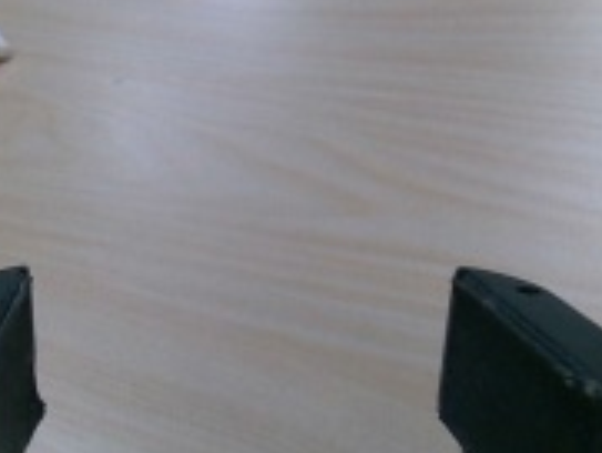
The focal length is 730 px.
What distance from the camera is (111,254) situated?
7.70 inches

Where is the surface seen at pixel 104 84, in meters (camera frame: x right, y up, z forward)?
(-0.073, 0.052, 0.263)

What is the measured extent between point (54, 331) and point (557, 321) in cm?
12.7

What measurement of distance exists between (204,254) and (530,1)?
17.5cm

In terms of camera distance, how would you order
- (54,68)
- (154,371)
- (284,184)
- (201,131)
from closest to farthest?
(154,371) → (284,184) → (201,131) → (54,68)

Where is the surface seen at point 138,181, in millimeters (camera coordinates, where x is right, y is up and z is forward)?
(-51, 14, 220)

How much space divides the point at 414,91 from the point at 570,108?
4.7cm

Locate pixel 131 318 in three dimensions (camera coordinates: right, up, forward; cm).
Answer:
(-4.3, -2.3, 17.8)

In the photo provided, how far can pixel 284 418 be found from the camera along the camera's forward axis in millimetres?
157

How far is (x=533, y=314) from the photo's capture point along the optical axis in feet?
0.292

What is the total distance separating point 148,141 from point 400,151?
8.0 cm

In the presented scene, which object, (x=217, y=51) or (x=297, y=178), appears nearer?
(x=297, y=178)

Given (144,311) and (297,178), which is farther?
(297,178)

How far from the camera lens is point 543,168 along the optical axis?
0.221 m

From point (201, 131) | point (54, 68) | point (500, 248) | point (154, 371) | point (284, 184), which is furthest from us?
point (54, 68)

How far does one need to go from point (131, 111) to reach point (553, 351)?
19.7cm

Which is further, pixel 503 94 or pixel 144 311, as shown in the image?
pixel 503 94

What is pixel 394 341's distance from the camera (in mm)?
173

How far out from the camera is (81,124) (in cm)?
24.4

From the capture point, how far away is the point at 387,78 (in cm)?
25.9

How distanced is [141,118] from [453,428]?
0.176m

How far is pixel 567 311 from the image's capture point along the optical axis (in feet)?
0.297

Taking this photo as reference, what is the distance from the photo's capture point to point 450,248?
19.7cm
